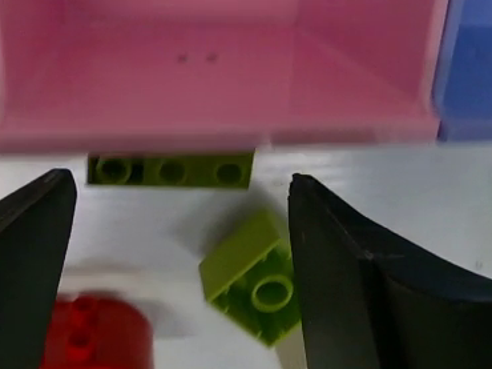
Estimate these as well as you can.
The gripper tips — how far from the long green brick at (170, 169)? Approximately 0.5 cm.
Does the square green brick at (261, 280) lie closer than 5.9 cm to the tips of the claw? Yes.
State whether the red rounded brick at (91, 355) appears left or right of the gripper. Left.
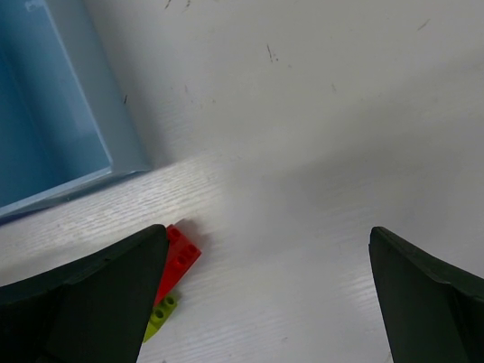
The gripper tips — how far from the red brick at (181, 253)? Approximately 11.6 cm.
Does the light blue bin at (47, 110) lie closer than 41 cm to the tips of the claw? Yes.
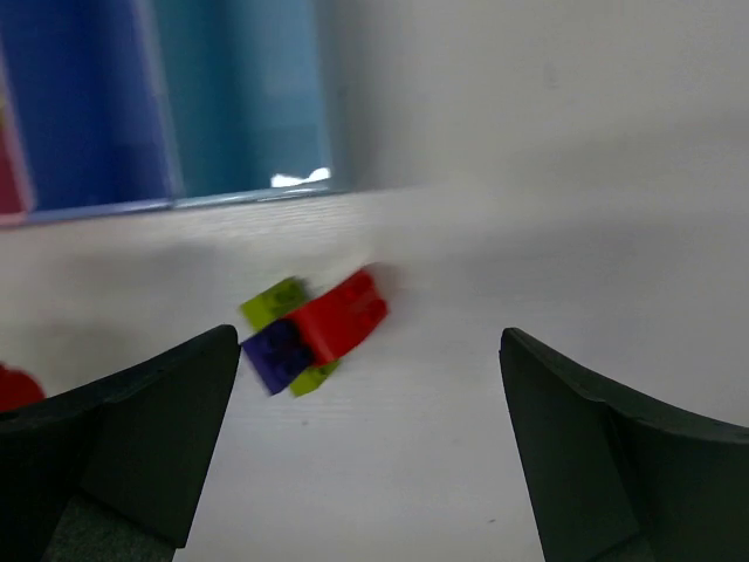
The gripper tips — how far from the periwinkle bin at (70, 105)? Approximately 22.1 cm.
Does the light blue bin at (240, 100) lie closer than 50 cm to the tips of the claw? Yes.
